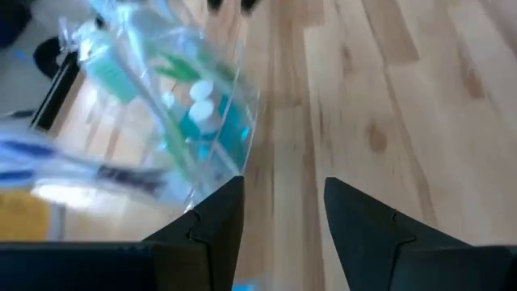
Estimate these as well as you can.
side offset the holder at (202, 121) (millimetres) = 60 to the left
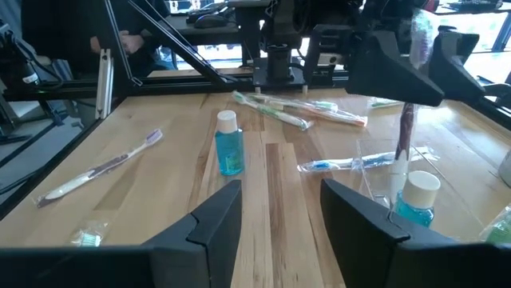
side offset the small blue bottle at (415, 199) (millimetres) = 105 to the right
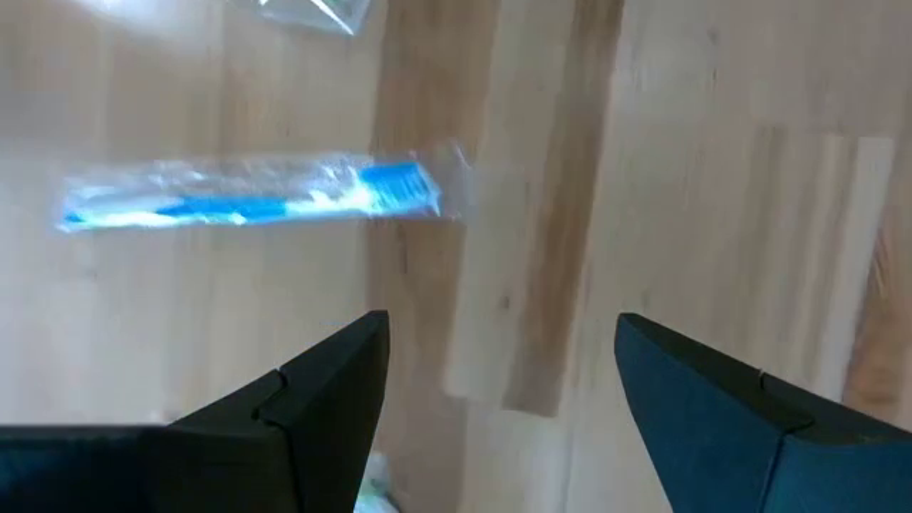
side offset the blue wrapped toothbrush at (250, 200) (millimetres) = 101 to the left
